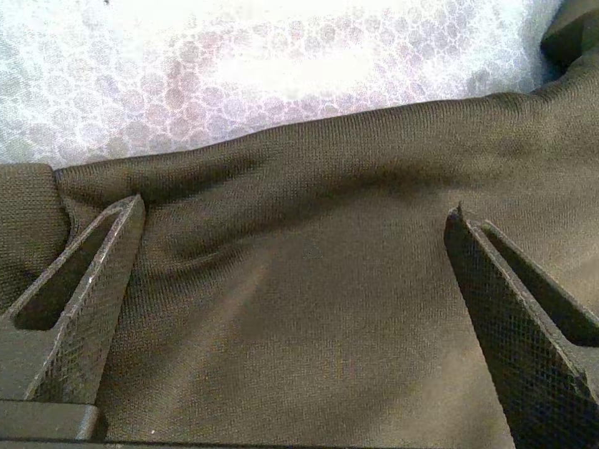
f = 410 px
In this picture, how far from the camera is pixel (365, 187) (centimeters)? Around 13.6 cm.
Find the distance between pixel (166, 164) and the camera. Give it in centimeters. The camera is 11.0 cm from pixel (166, 164).
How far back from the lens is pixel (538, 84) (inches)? It's roughly 7.7 in from the lens.
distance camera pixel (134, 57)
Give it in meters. Pixel (134, 57) sits about 0.112 m away.
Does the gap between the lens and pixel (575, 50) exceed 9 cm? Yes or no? yes
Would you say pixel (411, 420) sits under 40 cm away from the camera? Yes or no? yes
